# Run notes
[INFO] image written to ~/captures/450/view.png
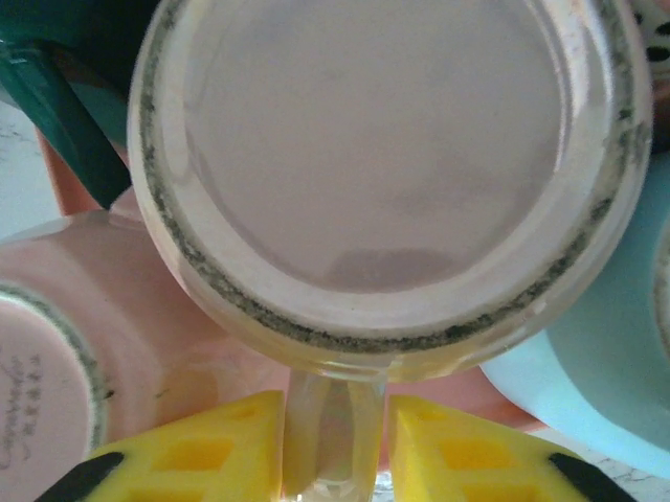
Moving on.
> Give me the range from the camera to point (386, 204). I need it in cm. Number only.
6.1
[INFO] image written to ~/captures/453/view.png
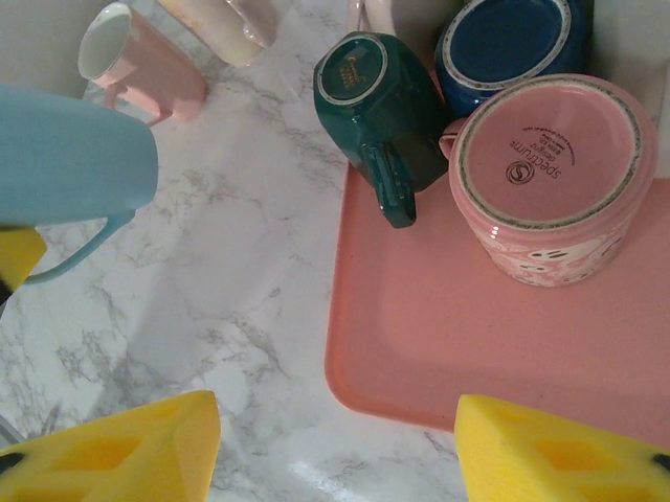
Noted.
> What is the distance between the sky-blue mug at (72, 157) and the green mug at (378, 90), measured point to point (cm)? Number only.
17.7
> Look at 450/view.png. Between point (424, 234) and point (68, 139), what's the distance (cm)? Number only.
10.3
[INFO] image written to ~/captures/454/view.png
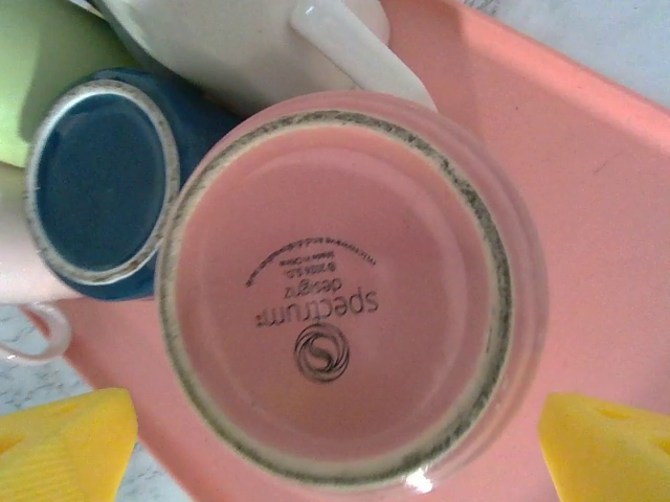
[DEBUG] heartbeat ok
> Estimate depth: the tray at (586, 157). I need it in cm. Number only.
16.7
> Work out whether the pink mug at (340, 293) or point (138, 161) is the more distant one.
point (138, 161)
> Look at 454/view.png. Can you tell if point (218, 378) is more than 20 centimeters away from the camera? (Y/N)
N.
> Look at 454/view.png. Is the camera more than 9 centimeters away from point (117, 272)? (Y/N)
Y.
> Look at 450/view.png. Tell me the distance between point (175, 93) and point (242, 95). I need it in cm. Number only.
1.0
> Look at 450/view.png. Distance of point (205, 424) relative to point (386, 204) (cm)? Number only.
5.1
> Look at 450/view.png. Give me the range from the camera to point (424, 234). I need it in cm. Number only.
6.0
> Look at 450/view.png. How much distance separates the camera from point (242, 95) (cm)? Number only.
6.3
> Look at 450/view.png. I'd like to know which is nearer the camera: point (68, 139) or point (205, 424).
point (205, 424)
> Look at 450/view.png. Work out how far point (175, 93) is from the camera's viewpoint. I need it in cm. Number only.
6.3
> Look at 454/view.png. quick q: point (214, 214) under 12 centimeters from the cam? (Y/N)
Y.
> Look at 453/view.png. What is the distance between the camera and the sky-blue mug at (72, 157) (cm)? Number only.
22.8
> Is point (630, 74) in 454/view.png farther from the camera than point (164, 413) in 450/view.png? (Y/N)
Y.
